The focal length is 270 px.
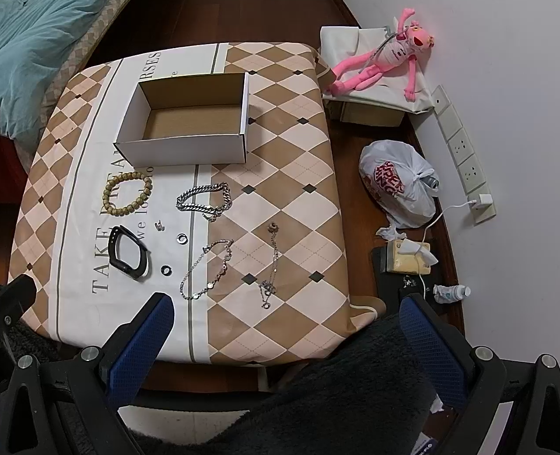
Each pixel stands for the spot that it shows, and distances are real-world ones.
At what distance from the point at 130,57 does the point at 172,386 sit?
85.0 cm

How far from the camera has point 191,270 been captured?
32.5cm

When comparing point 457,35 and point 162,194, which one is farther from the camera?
point 457,35

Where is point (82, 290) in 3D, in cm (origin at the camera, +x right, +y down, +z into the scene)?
(-28.1, 9.2, 30.2)

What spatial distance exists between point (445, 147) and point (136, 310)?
87.9 cm

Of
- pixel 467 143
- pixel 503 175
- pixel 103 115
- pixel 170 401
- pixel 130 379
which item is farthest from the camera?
pixel 467 143

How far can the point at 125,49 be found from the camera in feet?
3.44

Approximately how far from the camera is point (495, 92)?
0.44m

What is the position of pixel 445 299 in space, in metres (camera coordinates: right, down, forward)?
(0.493, 0.221, 0.683)

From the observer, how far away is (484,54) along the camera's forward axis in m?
0.43

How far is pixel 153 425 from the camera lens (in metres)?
0.27

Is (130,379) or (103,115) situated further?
(103,115)

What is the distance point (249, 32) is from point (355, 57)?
0.68 meters

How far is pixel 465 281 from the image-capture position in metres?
0.67

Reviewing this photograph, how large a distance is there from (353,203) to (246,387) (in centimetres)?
64.1

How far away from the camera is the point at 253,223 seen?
34.7cm

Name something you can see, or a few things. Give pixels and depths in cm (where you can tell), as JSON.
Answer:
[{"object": "black smart band", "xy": [129, 255]}, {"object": "thin silver chain", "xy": [207, 270]}, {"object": "pink plush toy", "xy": [384, 54], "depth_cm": 71.7}, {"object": "tissue pack", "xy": [406, 257], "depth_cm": 70.7}, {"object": "thick silver chain bracelet", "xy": [203, 200]}, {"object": "pendant necklace", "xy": [269, 289]}]

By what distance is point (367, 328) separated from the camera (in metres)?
0.36
